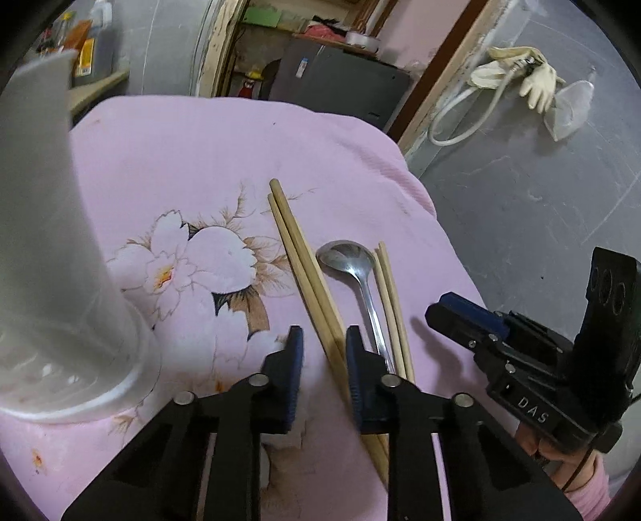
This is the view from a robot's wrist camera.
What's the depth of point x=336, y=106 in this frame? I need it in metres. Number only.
0.929
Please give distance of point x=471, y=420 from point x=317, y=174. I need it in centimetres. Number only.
23.5
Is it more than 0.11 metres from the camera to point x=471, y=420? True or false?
false
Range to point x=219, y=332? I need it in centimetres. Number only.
12.0
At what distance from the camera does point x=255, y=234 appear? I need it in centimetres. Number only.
16.7
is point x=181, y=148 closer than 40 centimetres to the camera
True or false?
true
